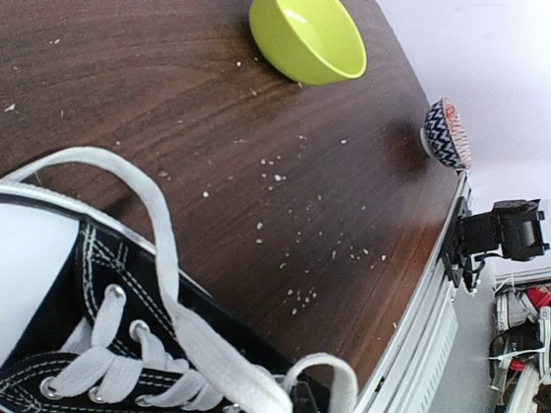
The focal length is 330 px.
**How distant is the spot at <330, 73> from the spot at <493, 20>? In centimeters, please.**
50.1 centimeters

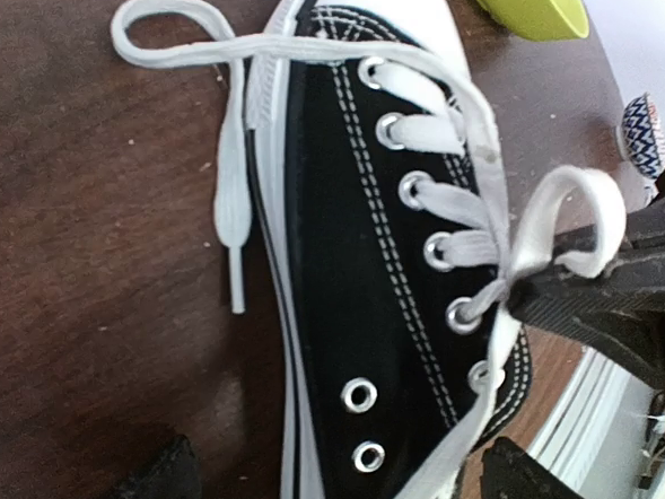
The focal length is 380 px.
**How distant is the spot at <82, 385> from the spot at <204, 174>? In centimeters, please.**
6.8 centimeters

